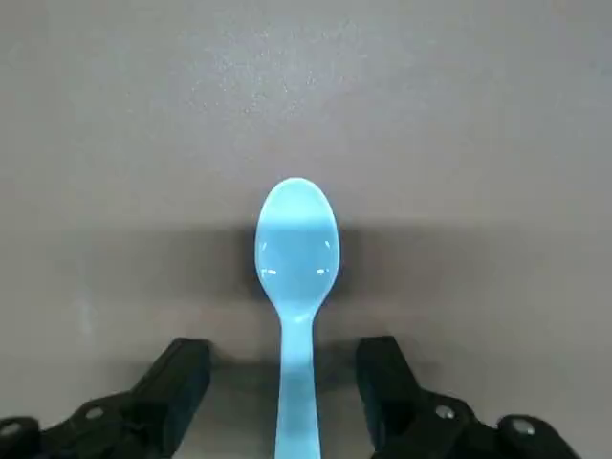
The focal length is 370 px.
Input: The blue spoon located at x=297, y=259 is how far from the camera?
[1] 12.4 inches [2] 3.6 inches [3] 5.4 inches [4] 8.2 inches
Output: [3]
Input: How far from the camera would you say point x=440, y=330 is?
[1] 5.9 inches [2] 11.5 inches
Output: [1]
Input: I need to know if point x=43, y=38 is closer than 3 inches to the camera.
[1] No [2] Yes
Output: [1]
